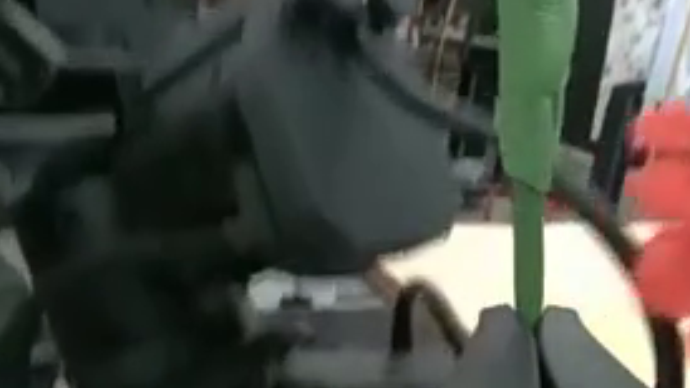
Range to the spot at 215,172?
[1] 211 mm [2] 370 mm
1
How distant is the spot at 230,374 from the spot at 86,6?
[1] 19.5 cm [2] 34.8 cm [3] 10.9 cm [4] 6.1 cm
3
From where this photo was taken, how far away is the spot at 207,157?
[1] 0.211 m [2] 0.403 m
1
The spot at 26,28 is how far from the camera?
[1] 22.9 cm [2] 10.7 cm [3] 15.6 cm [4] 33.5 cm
1
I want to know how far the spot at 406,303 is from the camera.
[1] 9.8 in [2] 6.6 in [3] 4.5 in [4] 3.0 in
1
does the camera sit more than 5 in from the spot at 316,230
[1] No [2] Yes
2
